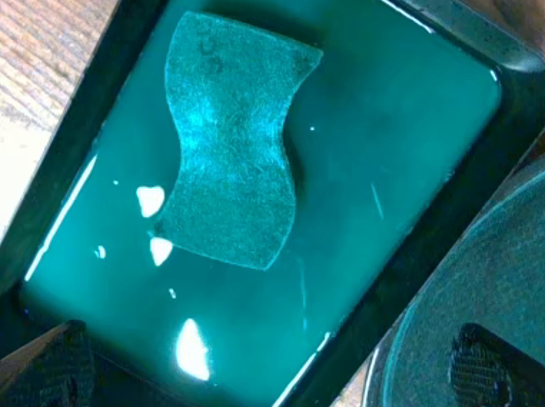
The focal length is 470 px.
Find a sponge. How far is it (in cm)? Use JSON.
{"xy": [233, 140], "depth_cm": 22.2}
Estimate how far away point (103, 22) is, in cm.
24.0
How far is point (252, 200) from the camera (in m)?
0.228
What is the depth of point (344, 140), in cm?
24.6
